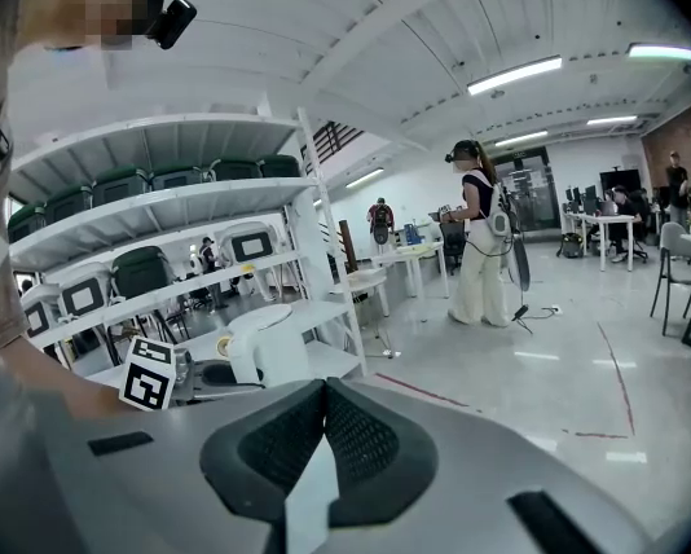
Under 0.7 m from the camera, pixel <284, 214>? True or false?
False.

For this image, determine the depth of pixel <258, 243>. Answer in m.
1.09 m.

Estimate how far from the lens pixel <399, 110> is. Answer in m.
2.65 m.

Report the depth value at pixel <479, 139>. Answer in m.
3.56 m.

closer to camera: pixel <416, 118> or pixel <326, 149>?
Pixel <416, 118>.

